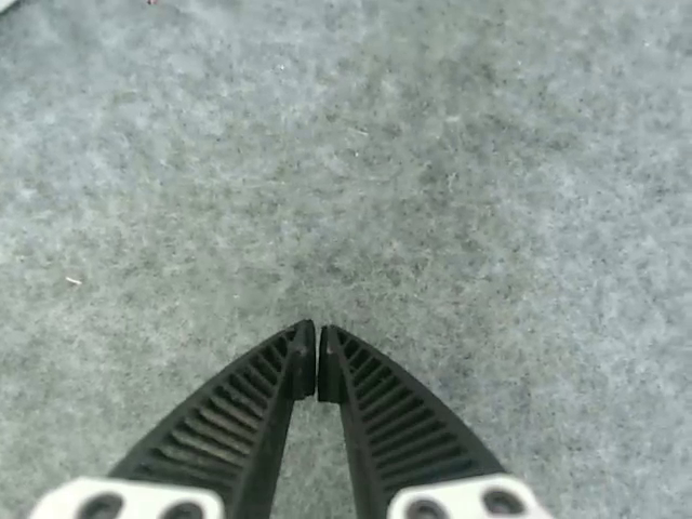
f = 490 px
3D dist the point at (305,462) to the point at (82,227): 8.5 cm
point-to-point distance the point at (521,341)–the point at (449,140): 6.1 cm
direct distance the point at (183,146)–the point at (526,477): 13.1 cm
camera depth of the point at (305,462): 12.8 cm
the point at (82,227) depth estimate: 13.0 cm
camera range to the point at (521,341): 13.9 cm
